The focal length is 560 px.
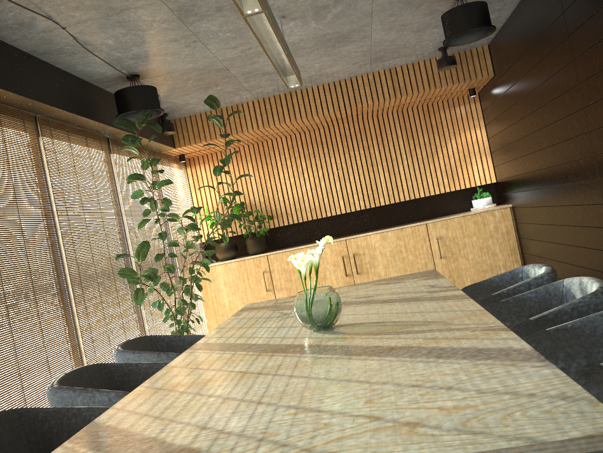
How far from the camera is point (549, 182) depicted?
6417 millimetres

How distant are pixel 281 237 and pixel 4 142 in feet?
17.7

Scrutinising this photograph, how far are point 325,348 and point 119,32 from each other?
3422 mm

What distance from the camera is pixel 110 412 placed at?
8.06 feet

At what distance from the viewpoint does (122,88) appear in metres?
5.78

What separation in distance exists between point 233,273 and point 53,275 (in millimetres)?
4002

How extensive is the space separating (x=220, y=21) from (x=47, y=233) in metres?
2.48

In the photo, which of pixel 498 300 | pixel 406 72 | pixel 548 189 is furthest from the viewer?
pixel 406 72

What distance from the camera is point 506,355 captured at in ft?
7.01

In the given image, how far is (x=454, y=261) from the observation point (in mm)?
8387

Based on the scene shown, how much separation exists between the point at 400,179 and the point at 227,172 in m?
3.54

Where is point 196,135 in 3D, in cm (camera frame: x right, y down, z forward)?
(-155, -134, 825)

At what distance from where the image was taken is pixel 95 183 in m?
6.09

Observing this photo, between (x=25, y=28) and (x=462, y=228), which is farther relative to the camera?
(x=462, y=228)

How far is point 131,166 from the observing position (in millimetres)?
7160

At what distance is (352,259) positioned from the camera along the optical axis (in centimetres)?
856

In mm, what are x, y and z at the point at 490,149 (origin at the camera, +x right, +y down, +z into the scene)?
(2956, -1196, 8841)

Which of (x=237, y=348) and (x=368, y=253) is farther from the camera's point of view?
(x=368, y=253)

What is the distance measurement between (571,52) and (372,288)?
2.80 meters

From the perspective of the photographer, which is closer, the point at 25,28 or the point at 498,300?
the point at 498,300

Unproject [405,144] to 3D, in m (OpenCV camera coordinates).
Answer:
(1.66, -1.31, 9.03)

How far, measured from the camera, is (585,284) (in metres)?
3.25

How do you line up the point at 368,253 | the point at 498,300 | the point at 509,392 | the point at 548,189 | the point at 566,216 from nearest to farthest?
1. the point at 509,392
2. the point at 498,300
3. the point at 566,216
4. the point at 548,189
5. the point at 368,253
